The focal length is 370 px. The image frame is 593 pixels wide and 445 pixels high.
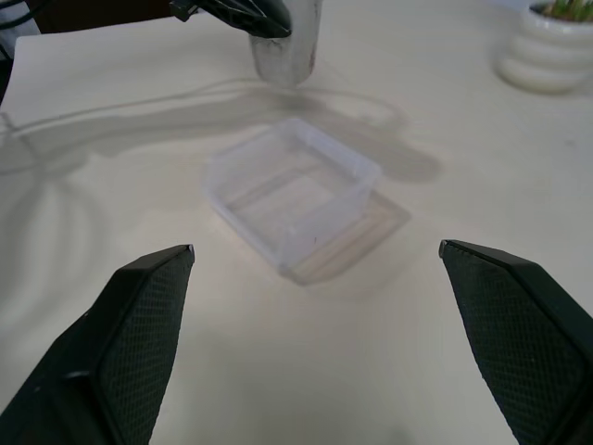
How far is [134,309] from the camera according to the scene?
0.215 ft

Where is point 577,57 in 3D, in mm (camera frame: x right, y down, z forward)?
(319, -178, 392)

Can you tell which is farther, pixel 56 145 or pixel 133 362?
pixel 56 145

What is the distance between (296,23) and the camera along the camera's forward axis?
26.9 centimetres

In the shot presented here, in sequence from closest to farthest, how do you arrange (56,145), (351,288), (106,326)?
(106,326), (351,288), (56,145)

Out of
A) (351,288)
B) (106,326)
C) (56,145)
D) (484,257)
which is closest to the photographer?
(106,326)

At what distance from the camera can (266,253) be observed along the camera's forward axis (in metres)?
0.251

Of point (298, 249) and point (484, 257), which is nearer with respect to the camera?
point (484, 257)

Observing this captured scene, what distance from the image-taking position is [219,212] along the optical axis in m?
0.277

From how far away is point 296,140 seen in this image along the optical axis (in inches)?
13.42

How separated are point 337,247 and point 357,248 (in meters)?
0.014

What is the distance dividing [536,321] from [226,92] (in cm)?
39.1

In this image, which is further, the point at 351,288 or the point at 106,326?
the point at 351,288

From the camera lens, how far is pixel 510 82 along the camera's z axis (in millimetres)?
441

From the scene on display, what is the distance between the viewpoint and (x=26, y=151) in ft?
1.077

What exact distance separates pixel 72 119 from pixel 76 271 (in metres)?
0.201

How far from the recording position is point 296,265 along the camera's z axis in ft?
0.809

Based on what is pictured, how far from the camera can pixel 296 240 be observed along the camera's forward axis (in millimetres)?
259

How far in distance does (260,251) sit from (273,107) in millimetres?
191

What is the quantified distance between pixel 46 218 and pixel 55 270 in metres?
0.054

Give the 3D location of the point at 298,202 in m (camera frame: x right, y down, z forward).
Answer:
(0.008, -0.014, 0.287)

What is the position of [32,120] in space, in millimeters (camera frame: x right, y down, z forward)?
(-257, -100, 363)

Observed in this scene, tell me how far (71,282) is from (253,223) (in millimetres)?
126
